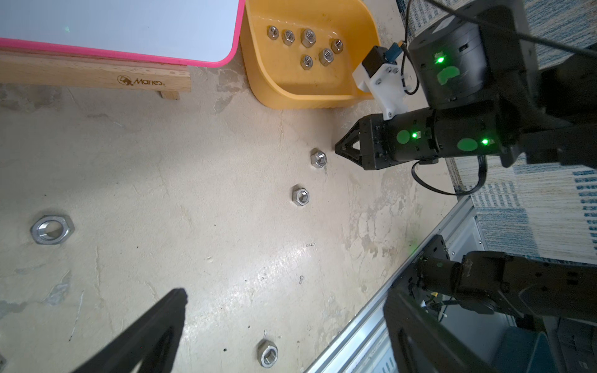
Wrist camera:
* **the hex nut at (301, 197) offset left or right of the jaws:** Right 2.0 cm
* **the larger nut at (326, 56) offset left or right of the jaws:** Right 6.7 cm
* **the wooden stand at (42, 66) offset left or right of the jaws:** Left 18.5 cm
* **the larger nut at (326, 56) ahead of fingertips along the tool axis:** 36.1 cm
* **Wrist-cam up/down from the tool axis toward the wooden stand:** Up
* **end effector to the hex nut at (301, 197) axial:** 21.5 cm
